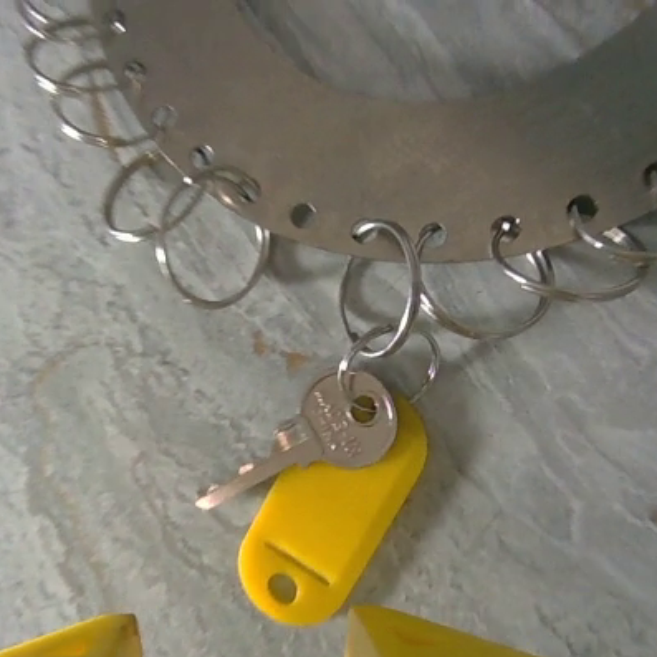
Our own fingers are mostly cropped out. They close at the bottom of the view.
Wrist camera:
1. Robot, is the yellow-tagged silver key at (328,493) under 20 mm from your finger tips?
No.
